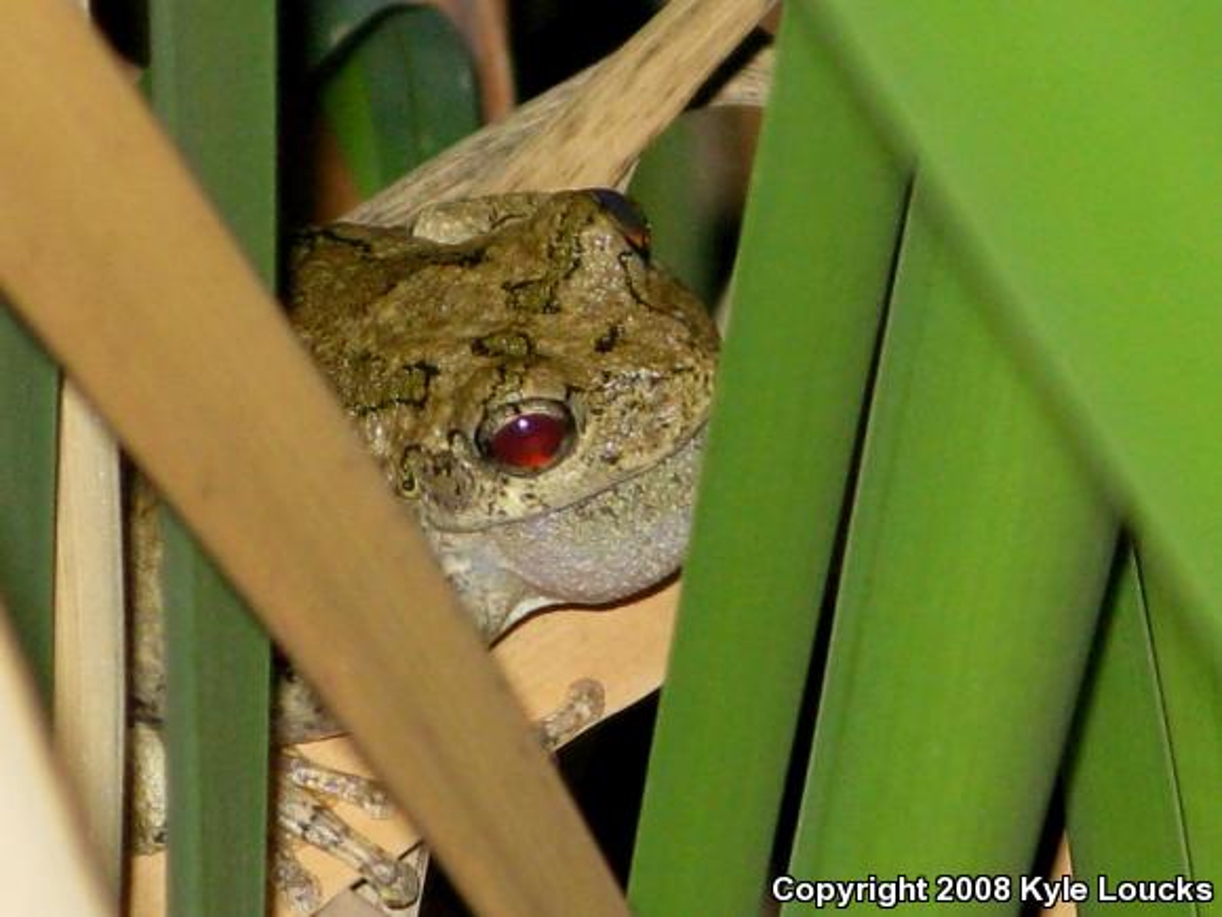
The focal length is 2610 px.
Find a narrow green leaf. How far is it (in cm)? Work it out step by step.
Position in the image: (951, 610)
Edges: (919, 192), (932, 907)
Size in the image = sqrt((932 - 919)**2 + (907 - 192)**2) = 715 px
Physical size ~ 3.9 cm
Distance from the camera = focal length * physical size / size in the image = 2610 * 3.9 / 715 = 14.2 cm
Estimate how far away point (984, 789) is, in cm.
14.5
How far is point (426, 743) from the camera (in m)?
0.138
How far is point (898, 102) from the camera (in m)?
0.121
